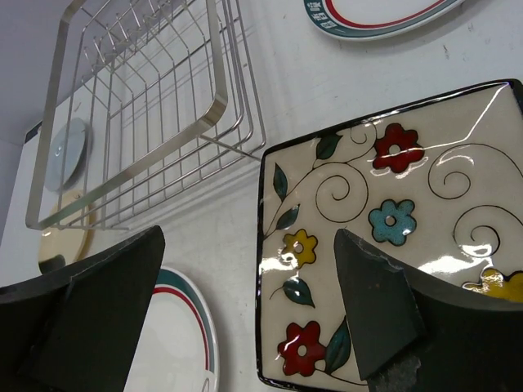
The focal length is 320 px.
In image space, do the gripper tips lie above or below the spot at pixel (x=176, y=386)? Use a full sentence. In the camera image, the gripper tips are above the spot at pixel (x=176, y=386).
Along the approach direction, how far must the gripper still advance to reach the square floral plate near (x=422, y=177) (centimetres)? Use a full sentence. For the fingertips to be even with the square floral plate near (x=422, y=177), the arm must advance 8.2 centimetres.
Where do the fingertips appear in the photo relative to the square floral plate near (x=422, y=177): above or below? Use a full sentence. In the photo, the fingertips are below the square floral plate near (x=422, y=177).
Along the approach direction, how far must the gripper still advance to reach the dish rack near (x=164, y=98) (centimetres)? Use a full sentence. For the fingertips to be even with the dish rack near (x=164, y=98), the arm must advance 35.1 centimetres.
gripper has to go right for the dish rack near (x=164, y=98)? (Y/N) N
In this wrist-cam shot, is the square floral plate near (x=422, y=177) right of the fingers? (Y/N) Y
